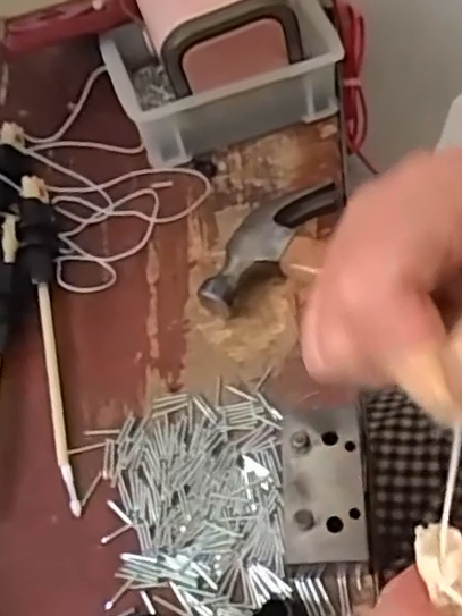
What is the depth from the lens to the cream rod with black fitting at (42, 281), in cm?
43.3
